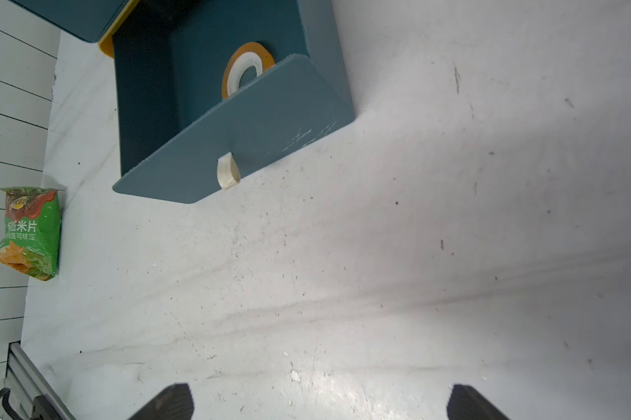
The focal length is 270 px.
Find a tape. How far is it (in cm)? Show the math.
Pixel: (252, 56)
Edge pixels: (222, 81), (266, 49)
Apparent size = √((266 - 222)² + (81 - 49)²) = 54 px
Physical size ≈ 4.7 cm
Distance from the camera = focal length · physical size / apparent size = 270 · 4.7 / 54 = 23.5 cm
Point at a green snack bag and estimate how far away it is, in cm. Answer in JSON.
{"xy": [26, 250], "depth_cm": 43.5}
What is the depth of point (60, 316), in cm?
43.1
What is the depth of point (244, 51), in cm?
22.7
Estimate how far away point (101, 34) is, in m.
0.218
